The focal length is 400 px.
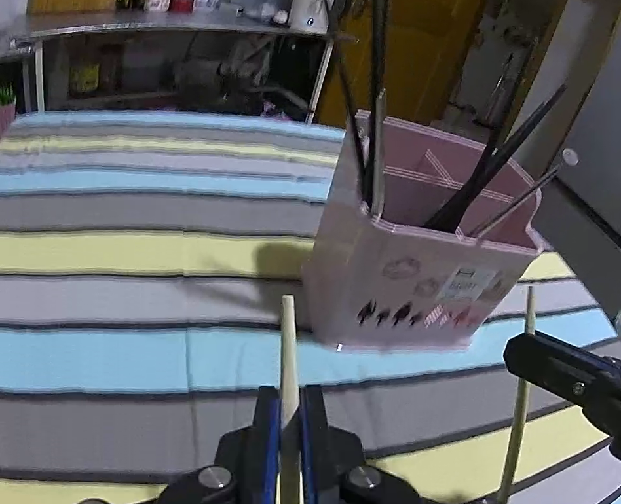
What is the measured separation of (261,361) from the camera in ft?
0.849

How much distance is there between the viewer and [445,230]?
0.263 metres

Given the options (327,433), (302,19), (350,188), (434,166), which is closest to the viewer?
(327,433)

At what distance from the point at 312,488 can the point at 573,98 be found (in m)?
3.170

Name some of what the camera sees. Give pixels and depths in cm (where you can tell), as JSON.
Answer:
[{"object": "pink utensil holder", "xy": [416, 262], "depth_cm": 24.5}, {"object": "pale wooden chopstick", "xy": [290, 498]}, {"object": "striped cloth", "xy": [82, 302], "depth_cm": 25.1}]

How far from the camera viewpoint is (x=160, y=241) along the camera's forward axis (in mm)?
317

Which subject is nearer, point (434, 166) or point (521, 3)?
point (434, 166)

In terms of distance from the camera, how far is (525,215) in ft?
0.926

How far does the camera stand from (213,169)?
0.425 m

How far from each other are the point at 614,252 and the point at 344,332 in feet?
3.827

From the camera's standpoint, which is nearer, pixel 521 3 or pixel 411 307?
pixel 411 307

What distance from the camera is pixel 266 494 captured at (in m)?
0.071

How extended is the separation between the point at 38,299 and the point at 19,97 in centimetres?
103.7

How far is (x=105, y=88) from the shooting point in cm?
128.8

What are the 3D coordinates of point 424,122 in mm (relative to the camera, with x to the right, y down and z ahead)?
(654, -750, 2164)

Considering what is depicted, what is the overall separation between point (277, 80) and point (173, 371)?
1.690m

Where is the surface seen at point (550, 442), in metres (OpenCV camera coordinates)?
(0.203, 0.151, 0.264)

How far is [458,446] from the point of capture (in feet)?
0.809
